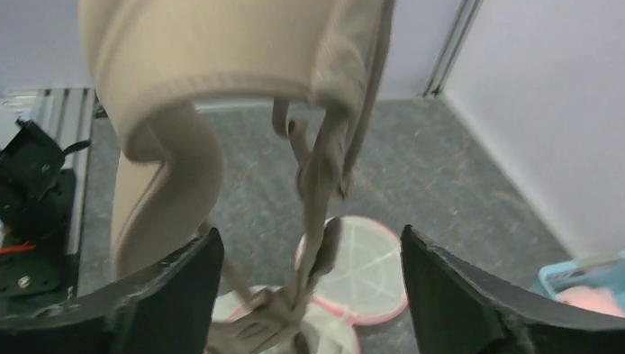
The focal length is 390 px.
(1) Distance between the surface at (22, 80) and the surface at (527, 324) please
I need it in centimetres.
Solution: 83.5 cm
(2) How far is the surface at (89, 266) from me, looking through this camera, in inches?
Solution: 18.8 in
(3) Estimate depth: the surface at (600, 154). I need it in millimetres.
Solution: 588 mm
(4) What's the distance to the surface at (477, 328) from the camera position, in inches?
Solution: 3.1 in
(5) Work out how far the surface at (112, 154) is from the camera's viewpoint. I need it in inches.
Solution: 24.2 in
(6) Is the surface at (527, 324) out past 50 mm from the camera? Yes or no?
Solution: yes
